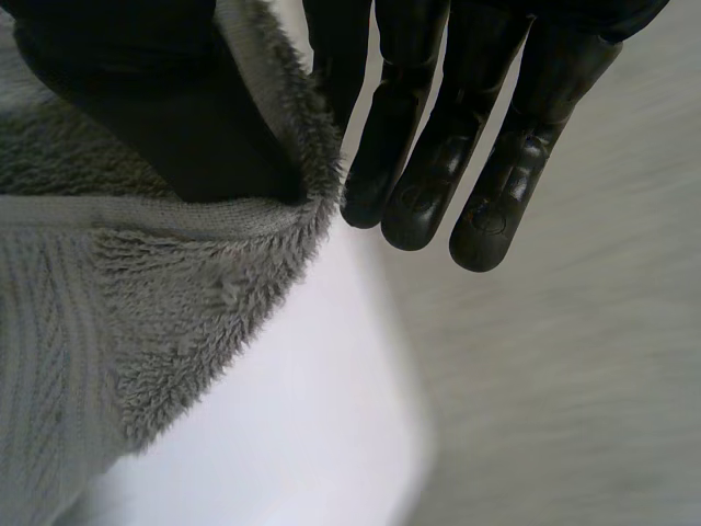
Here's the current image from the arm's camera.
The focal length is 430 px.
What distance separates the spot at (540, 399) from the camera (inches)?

23.6in

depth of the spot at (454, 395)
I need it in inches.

26.0in

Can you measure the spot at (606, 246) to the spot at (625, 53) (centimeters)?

22.3cm

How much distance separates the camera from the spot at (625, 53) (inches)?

19.1in

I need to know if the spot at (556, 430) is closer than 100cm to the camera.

yep

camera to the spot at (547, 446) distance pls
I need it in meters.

0.606m

